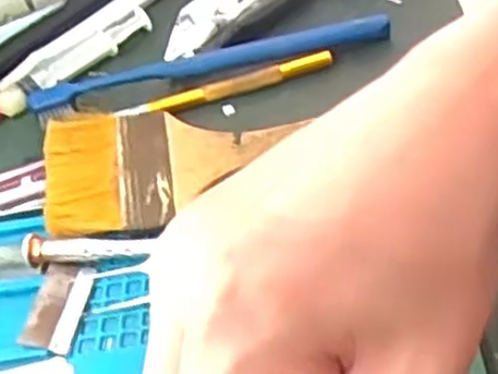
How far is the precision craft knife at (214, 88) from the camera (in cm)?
39.7
